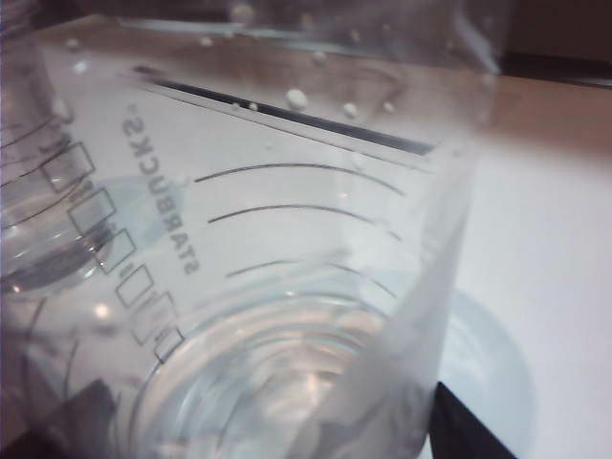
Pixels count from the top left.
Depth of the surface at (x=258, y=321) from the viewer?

about 182 mm

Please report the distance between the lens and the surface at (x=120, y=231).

about 240 mm

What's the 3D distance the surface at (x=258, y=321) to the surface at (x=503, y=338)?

about 94 mm

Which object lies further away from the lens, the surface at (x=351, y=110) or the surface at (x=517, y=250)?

the surface at (x=351, y=110)

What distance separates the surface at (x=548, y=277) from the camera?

about 176 mm

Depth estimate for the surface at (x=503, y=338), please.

about 157 mm

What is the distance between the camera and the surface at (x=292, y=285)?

about 198 mm

